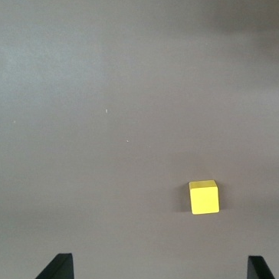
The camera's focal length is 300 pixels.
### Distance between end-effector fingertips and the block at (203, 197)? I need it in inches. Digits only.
14.8

